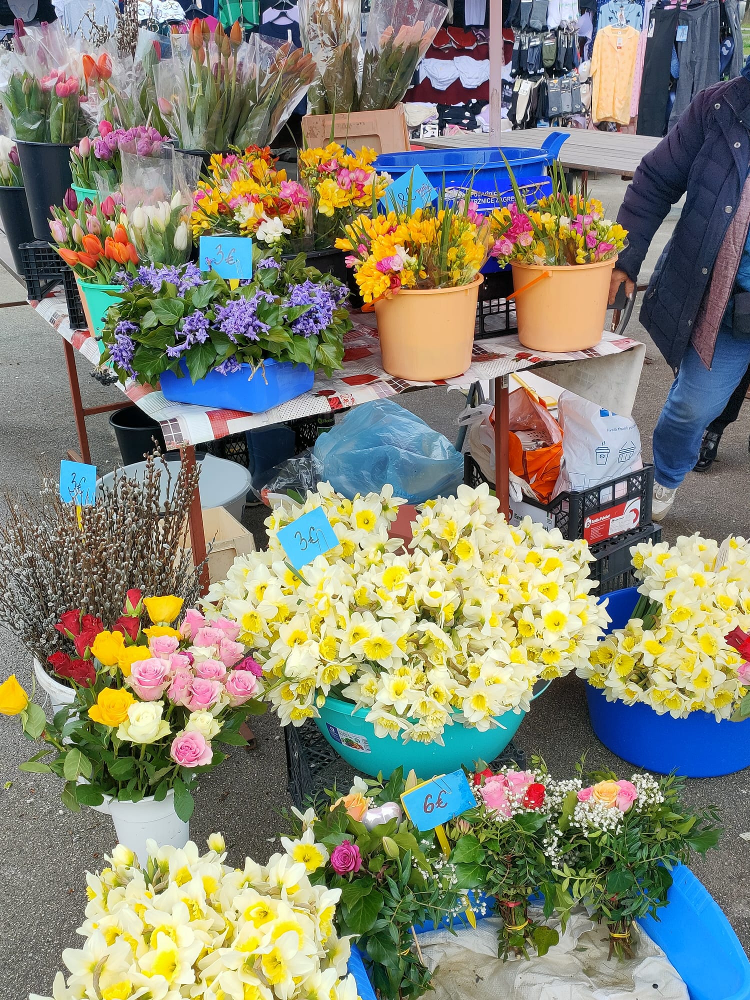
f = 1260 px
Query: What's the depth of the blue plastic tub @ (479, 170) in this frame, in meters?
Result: ~2.87 meters
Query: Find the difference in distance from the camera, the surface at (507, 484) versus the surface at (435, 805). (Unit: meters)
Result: ~0.94 meters
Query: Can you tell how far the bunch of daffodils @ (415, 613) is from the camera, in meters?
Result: ~2.35 meters
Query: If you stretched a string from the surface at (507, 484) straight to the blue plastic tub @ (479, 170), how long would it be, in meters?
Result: ~0.76 meters
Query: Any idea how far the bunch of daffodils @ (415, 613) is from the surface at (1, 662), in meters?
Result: ~1.44 meters
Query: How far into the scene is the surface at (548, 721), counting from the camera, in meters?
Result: ~3.01 meters
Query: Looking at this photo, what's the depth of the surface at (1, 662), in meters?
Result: ~3.31 meters
